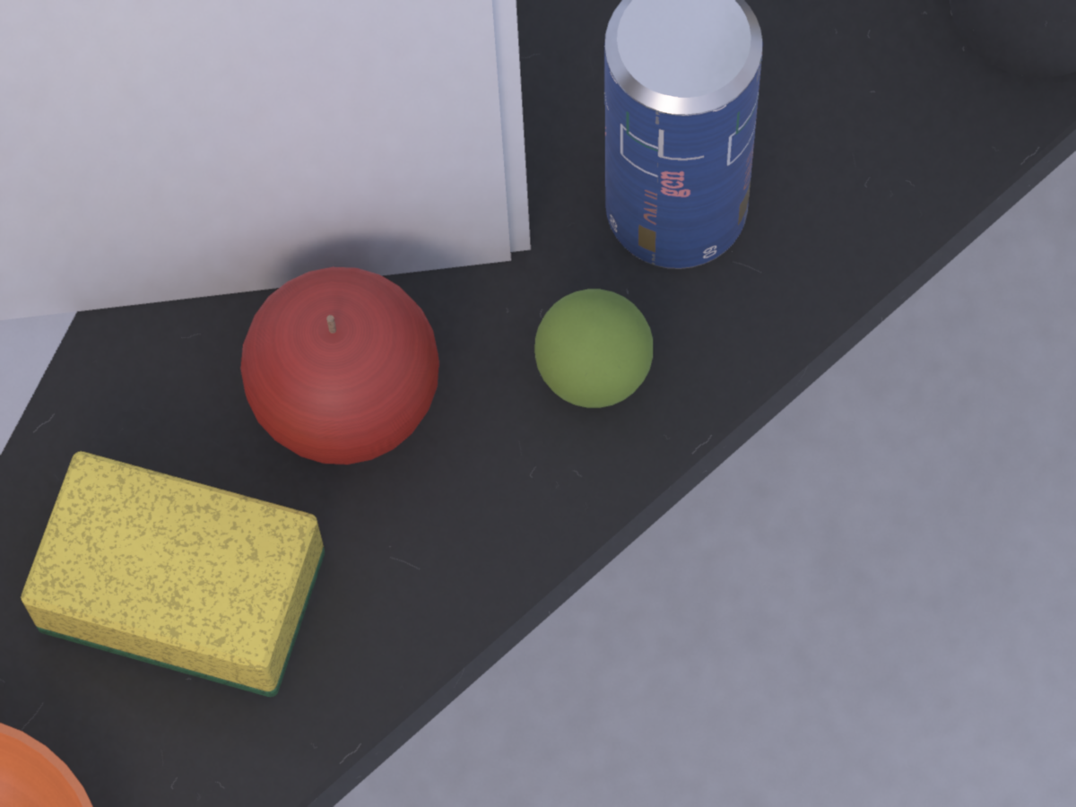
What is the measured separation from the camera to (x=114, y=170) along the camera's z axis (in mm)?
1073

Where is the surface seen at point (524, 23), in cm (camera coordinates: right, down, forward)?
(-0.5, -14.6, 121.6)

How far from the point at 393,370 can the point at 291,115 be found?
0.104 metres

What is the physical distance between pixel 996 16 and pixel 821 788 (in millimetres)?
751

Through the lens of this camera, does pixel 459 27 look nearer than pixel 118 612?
Yes

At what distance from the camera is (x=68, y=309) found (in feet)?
3.848

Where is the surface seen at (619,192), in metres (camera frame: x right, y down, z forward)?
(0.029, -0.076, 1.137)

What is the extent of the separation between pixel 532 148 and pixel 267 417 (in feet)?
0.527

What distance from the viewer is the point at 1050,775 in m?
1.813

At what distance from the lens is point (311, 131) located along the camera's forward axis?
3.487 ft

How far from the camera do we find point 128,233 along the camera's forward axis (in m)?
1.119

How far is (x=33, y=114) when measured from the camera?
1.028 m

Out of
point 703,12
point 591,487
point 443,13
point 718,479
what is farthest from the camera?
point 718,479

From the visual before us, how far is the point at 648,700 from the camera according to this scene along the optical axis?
1.835 meters

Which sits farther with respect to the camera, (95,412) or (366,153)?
(95,412)

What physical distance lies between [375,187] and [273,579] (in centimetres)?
14.1

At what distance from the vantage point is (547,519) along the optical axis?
3.744 ft
